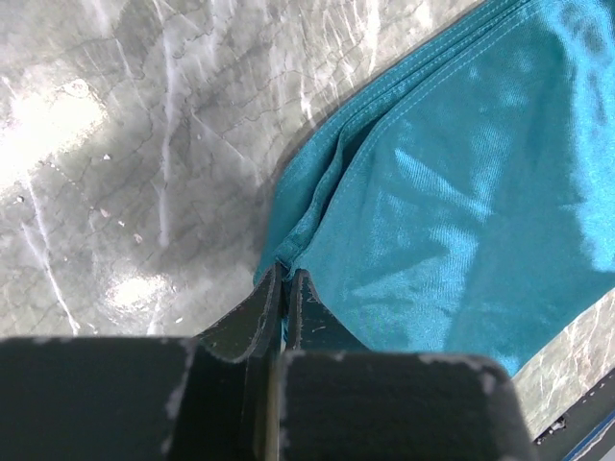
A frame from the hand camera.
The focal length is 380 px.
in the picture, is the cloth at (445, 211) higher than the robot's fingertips Yes.
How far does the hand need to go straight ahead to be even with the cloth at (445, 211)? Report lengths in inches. Around 2.5 in to go.
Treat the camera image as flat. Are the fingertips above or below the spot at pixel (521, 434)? In the camera image, the fingertips are above the spot at pixel (521, 434).
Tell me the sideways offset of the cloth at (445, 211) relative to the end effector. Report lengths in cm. It's 8.3 cm right.
